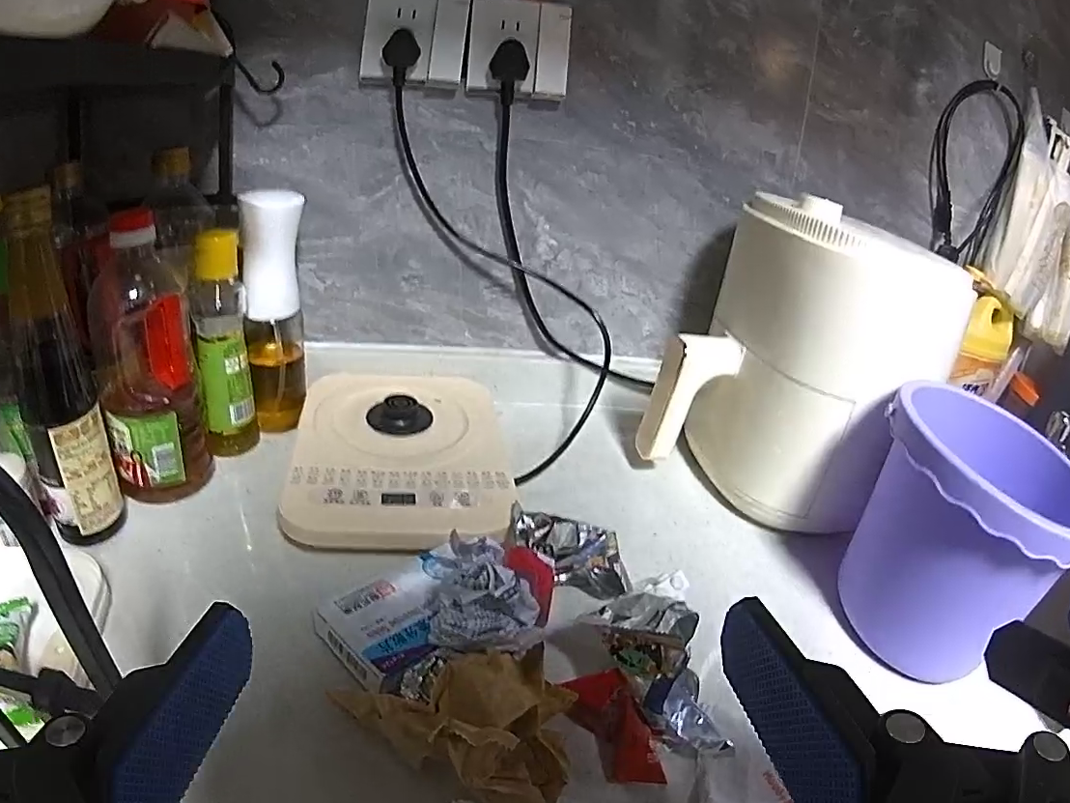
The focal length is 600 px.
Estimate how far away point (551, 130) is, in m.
0.480
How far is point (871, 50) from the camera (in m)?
0.434
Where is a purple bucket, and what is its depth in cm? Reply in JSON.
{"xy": [979, 512], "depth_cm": 24.9}
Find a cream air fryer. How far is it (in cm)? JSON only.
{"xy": [834, 311], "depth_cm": 36.7}
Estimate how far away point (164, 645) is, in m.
0.310
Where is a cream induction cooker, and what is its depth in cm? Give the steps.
Position in the image: (395, 460)
Edges: (292, 460), (508, 465)
Span in the image = √((508 − 292)² + (465 − 460)²) = 216 px
Real span ≈ 16.8 cm
Depth = focal length × real span ÷ span in the image = 600 × 16.8 ÷ 216 = 46.7 cm
